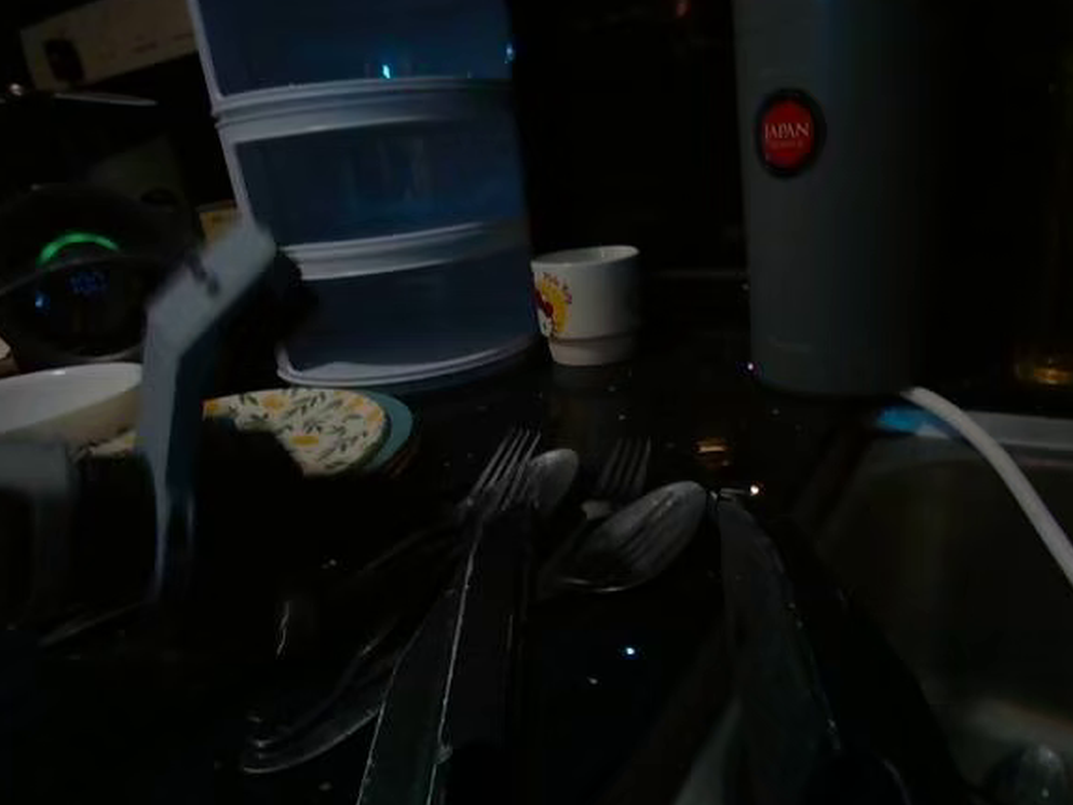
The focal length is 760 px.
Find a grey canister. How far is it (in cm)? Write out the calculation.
Pixel: (829, 53)
Endpoints: (744, 187), (923, 180)
Size in the image = √((923 − 744)² + (187 − 180)²) = 179 px
Actual size ≈ 10.0 cm
Depth = focal length × actual size / size in the image = 760 × 10.0 / 179 = 42.5 cm
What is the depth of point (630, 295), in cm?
58.5
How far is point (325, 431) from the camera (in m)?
0.45
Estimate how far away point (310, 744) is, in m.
0.23
